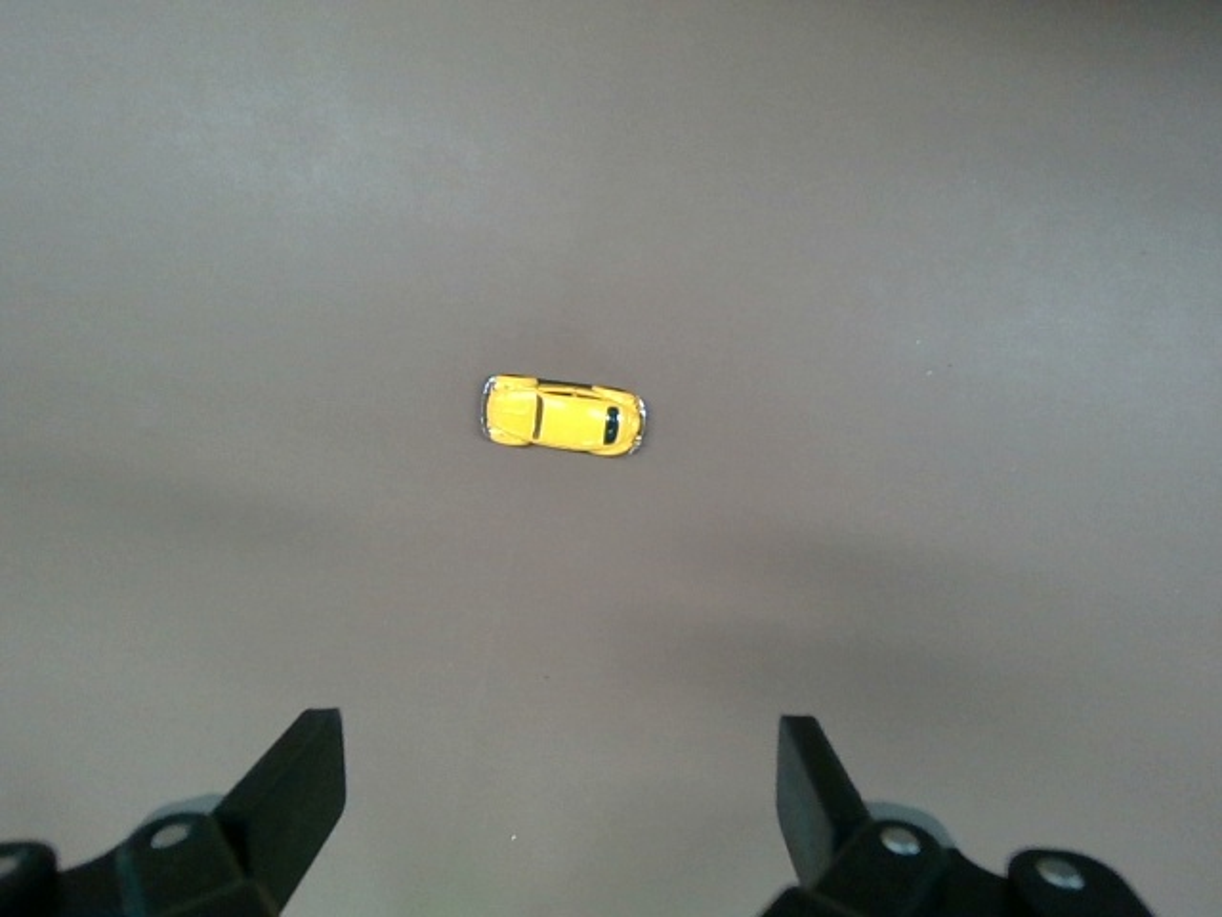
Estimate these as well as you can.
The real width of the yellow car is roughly 0.045 m.
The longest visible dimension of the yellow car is 0.112 m.
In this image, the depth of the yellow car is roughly 0.496 m.
